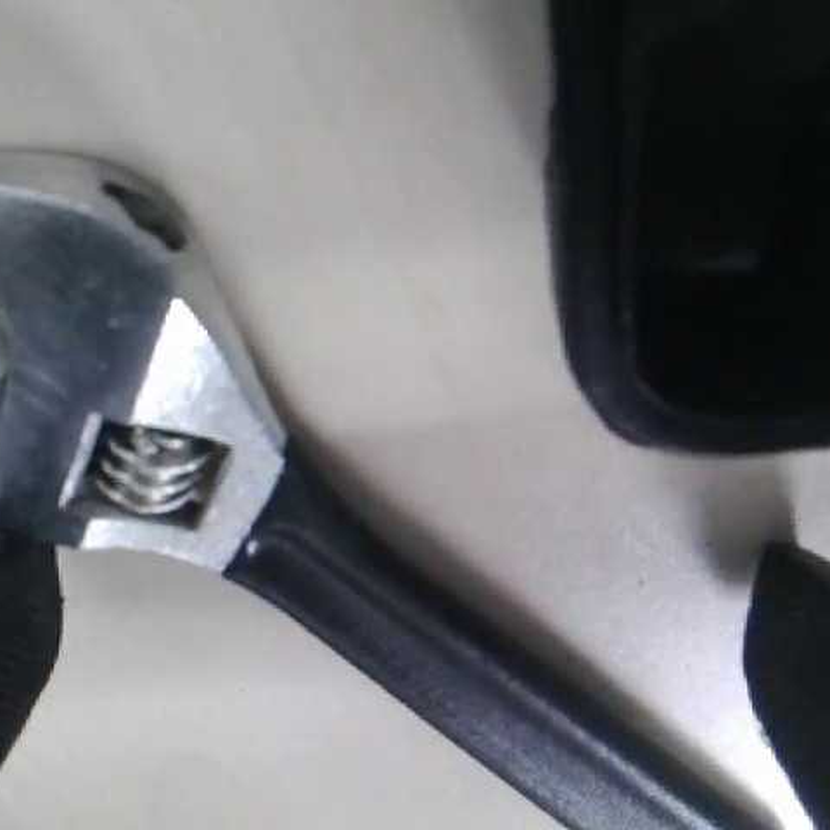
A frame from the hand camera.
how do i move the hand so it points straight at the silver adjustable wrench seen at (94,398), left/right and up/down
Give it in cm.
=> Left: 3.6 centimetres, up: 3.7 centimetres.
